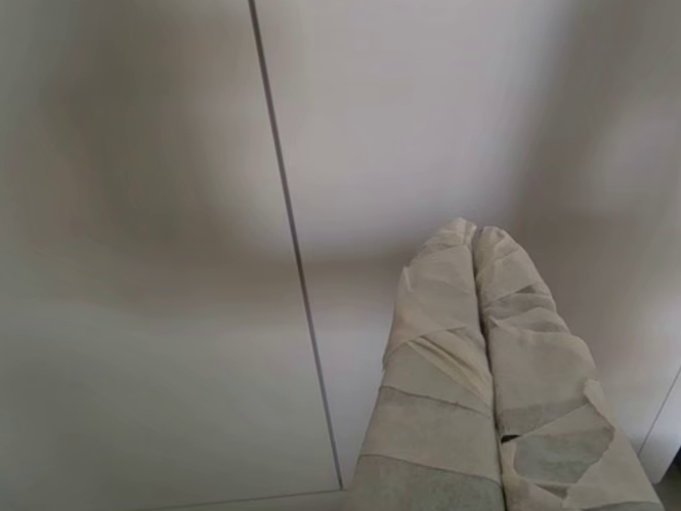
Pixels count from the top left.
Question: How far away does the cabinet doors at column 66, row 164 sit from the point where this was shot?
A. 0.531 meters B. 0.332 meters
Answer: A

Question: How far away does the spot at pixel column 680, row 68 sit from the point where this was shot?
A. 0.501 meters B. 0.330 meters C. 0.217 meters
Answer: A

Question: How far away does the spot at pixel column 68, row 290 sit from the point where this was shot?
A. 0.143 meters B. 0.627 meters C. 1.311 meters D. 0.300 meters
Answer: B

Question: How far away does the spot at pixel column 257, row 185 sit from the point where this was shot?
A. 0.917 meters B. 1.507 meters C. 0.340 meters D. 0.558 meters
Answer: D

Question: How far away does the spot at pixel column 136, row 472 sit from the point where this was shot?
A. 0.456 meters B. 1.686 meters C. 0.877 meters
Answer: C

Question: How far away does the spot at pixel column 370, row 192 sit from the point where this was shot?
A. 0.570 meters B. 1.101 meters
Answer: A

